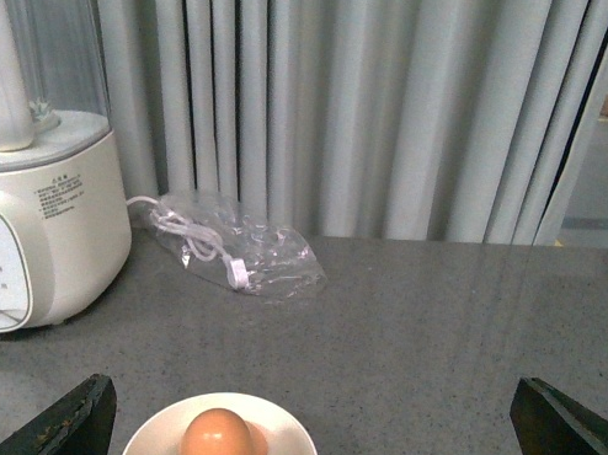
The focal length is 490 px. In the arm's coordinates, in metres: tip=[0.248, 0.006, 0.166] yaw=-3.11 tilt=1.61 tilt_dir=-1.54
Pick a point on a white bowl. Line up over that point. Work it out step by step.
White bowl: pixel (143, 453)
Where the gripper would land: below the picture
Gap right in the picture ≈ -0.089 m
Gap up in the picture ≈ 0.140 m
Picture right, in the arm's axes = (cos(yaw), sin(yaw)) = (cos(-3.11), sin(-3.11)) = (-1.000, -0.032)
Picture up, in the arm's axes = (-sin(yaw), cos(yaw)) = (0.032, -1.000)
Move = gap right × picture right + gap up × picture up = -0.089 × (-1.000, -0.032) + 0.140 × (0.032, -1.000) = (0.093, -0.137) m
New position = tip + move = (0.248, 0.006) + (0.093, -0.137) = (0.341, -0.131) m
Distance to move = √(0.093² + (-0.137)²) = 0.166 m
Lined up already (within 0.02 m)? 0.166 ≥ 0.02, so no
